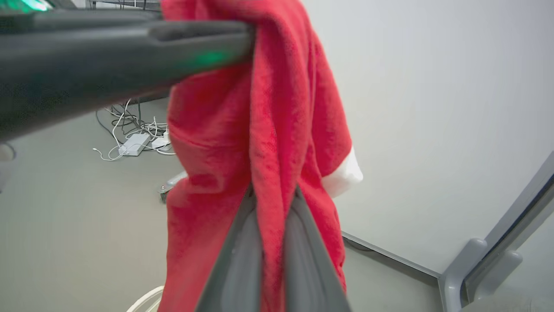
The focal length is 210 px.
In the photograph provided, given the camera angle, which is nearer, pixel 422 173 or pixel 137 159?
pixel 422 173

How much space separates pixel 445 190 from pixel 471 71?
27.8 cm

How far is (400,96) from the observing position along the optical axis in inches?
19.18

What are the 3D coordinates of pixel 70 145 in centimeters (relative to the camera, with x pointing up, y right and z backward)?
(4.4, -108.3, -108.0)

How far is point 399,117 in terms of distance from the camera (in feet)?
1.651

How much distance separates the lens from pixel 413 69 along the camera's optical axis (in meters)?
0.456

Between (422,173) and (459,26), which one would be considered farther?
(422,173)

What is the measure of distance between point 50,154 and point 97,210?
0.567 m

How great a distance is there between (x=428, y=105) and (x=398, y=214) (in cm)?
30.5

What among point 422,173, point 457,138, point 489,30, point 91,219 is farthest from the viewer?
point 91,219

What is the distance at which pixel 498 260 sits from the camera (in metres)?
0.504

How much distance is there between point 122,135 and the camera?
48.54 inches

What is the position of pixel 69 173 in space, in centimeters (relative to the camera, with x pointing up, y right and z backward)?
(-8.5, -90.0, -89.2)

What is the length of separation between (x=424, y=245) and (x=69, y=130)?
1823 millimetres

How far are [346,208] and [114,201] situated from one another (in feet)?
2.763

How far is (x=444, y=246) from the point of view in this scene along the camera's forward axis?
1.845 feet

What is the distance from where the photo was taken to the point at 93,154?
1036mm

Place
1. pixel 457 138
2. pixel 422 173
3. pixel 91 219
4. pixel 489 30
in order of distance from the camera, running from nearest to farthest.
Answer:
1. pixel 489 30
2. pixel 457 138
3. pixel 422 173
4. pixel 91 219

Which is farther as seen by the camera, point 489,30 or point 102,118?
point 102,118

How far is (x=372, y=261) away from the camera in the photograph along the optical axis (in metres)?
0.704

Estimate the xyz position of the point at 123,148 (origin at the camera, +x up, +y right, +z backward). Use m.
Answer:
(0.028, -0.791, -1.088)

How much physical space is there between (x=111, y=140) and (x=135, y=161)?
30.0 centimetres

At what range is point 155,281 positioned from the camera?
0.558 meters
